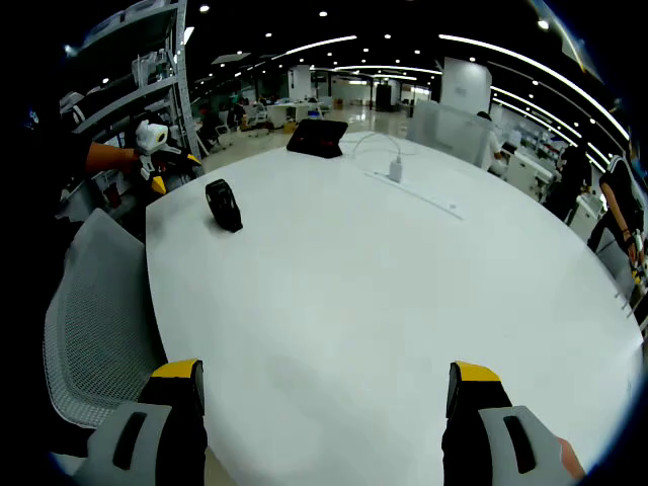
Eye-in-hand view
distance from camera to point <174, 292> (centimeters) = 26.7
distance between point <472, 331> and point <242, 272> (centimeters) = 32.6
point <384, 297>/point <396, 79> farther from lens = point <396, 79>
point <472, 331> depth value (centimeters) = 21.7
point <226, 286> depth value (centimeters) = 27.8
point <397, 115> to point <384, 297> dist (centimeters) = 528.2
